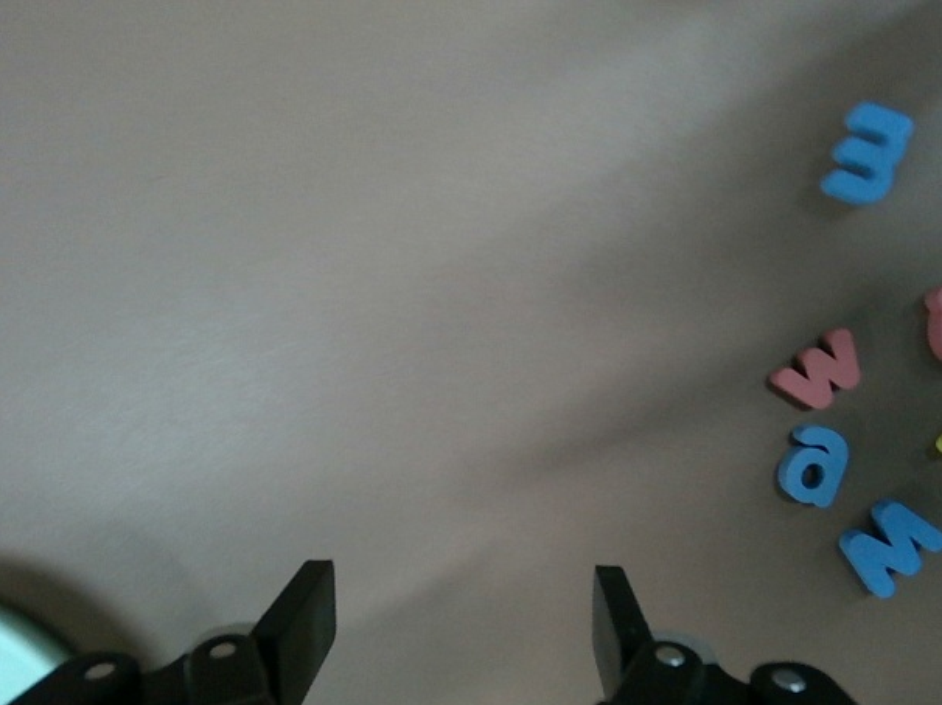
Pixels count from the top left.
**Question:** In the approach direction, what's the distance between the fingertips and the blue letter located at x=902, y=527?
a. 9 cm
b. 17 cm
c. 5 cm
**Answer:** a

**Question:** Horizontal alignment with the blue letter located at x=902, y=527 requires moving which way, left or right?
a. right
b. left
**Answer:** a

